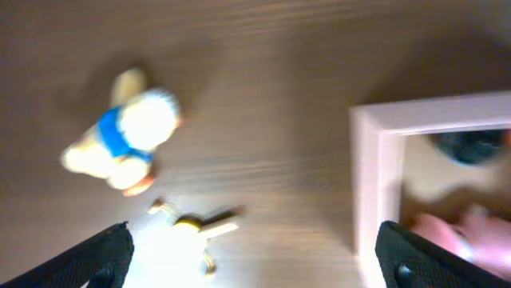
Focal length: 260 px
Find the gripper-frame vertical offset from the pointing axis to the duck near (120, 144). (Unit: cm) 3 centimetres down
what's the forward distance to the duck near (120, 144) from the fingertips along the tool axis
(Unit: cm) approximately 14 centimetres
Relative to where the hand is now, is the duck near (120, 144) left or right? left
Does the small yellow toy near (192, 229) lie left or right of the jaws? left
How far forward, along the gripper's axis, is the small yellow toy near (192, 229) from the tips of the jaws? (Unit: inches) approximately 7 inches
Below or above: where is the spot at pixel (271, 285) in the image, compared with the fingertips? below
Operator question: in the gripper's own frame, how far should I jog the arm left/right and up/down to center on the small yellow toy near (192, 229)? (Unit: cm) 8 centimetres left, 17 centimetres down
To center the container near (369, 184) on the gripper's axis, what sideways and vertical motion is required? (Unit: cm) 12 centimetres right, 9 centimetres down
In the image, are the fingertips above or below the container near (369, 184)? below
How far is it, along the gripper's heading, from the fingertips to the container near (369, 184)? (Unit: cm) approximately 16 centimetres
